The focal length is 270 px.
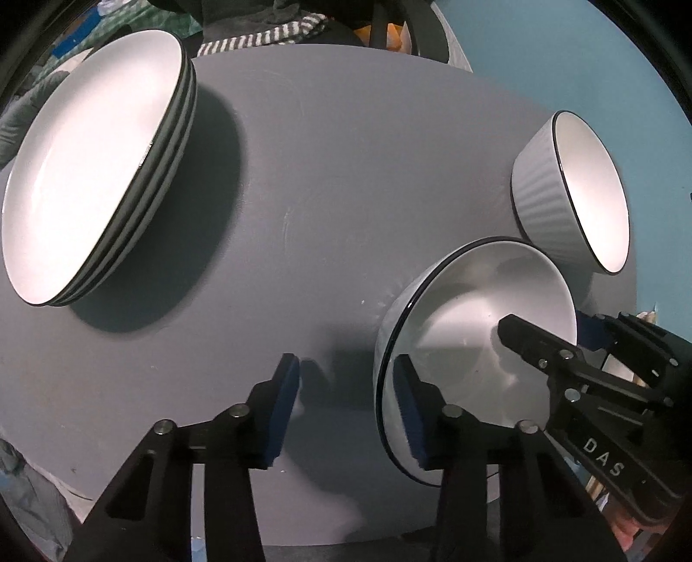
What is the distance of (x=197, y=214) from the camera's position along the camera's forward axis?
0.127m

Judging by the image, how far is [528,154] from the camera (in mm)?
125

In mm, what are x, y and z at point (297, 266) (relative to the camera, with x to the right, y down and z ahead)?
(-24, -13, 136)

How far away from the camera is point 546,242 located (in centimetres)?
14.0

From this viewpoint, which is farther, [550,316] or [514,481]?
[550,316]

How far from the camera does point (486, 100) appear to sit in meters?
0.155

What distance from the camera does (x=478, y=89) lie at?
15.4 centimetres

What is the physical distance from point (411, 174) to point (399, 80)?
0.269 feet

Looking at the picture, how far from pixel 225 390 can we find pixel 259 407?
0.066 m

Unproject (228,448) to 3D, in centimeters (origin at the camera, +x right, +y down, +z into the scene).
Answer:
(-3.2, 4.4, 6.0)

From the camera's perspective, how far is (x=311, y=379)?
138 millimetres

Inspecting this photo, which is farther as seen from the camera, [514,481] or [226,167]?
[226,167]

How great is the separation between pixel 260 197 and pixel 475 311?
0.451ft

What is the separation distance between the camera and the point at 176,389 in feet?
0.415

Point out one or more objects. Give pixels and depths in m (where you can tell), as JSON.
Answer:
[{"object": "teal wall", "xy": [562, 52]}, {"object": "larger ribbed white bowl", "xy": [567, 195]}, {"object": "grey table", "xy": [325, 195], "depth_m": 0.138}]

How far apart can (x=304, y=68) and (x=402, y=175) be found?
105 mm

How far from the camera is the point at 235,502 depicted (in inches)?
1.72

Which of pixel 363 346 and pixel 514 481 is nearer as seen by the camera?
pixel 514 481
